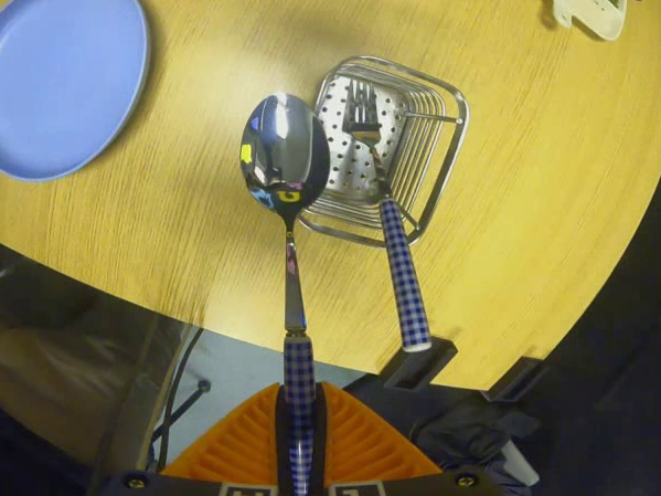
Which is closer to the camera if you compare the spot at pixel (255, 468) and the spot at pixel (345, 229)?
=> the spot at pixel (255, 468)
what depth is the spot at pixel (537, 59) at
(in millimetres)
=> 242 millimetres
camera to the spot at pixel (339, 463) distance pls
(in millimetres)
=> 82 millimetres
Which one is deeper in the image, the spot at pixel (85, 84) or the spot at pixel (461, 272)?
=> the spot at pixel (461, 272)
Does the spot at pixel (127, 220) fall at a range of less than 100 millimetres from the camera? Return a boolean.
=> false
